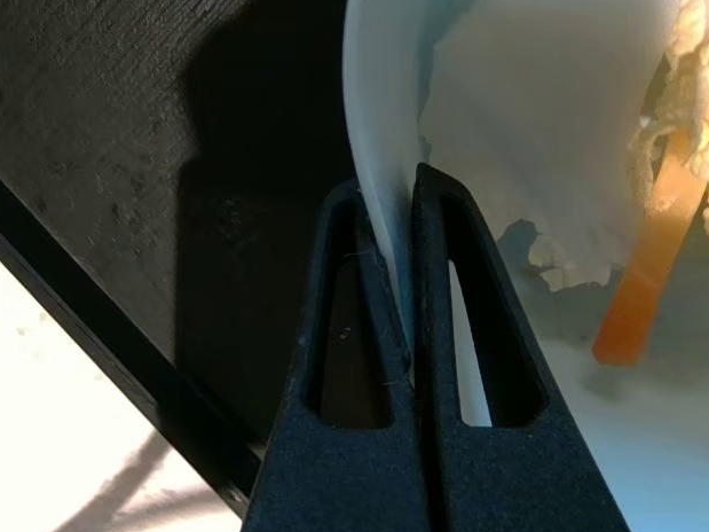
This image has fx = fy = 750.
**If I'm looking through this camera, how far away is point (17, 509) (centimetres)?**
roughly 19.1cm

**If I'm looking through this camera, how far away is point (121, 276) (centimetres)?**
roughly 16.5cm

**If I'm looking through this camera, how far away is point (591, 228) (centimetres)?**
roughly 13.8cm

**If I'm looking through this camera, how far away is point (13, 101) (centimetres)?**
roughly 15.8cm

**If I'm looking through this camera, how far away is point (148, 54) (centimetres)?**
roughly 15.3cm

**If I'm looking through this camera, how far away is point (646, 323) (centimetres)?**
roughly 14.3cm

**Does point (516, 22) fall at a range of less than 30cm from the camera? Write 1 for yes and 0 for no.**
1

**What is the true 3D distance from point (121, 276) to point (13, 101) (centimetres)?**
roughly 4.4cm

